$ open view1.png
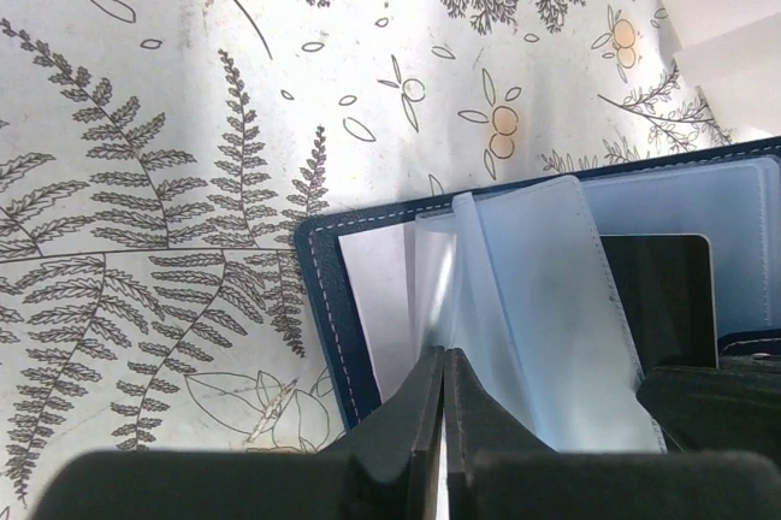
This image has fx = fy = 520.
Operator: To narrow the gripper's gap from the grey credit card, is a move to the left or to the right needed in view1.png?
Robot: right
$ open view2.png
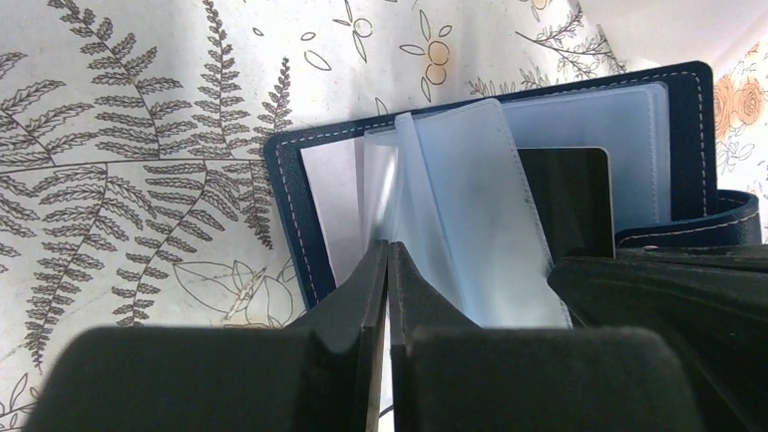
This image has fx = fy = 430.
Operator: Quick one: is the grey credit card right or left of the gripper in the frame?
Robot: right
